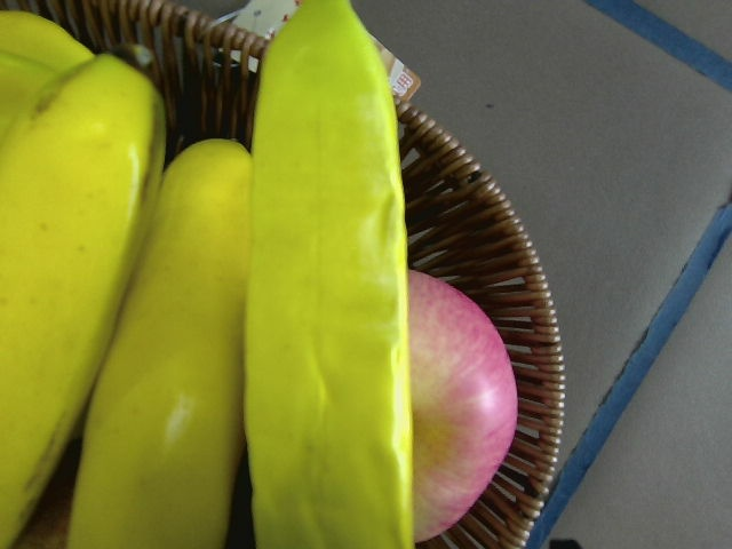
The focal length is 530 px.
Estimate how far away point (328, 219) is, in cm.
10.7
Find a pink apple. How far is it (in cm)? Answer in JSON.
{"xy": [463, 400], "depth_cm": 13.5}
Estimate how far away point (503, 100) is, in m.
0.213
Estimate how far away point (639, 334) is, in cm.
22.1
